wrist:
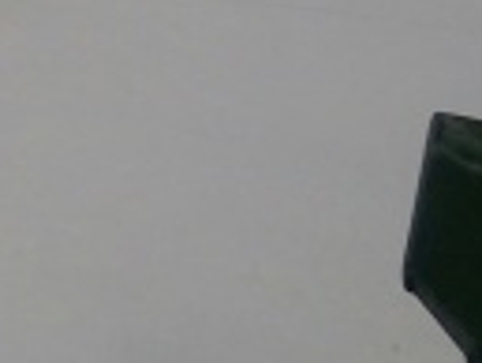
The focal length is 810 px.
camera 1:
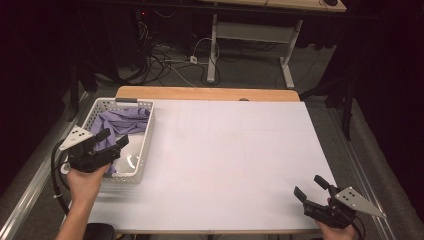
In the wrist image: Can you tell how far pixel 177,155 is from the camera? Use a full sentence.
Pixel 177,155 is at a depth of 25.5 centimeters.

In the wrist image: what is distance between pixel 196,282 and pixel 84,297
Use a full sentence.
Measured point to point, pixel 196,282 and pixel 84,297 are 2.9 centimeters apart.

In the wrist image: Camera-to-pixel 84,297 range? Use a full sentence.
Pixel 84,297 sits 20.3 centimeters from the camera.

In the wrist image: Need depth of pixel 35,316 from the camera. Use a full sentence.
Pixel 35,316 lies at roughly 19.6 centimeters from the camera.

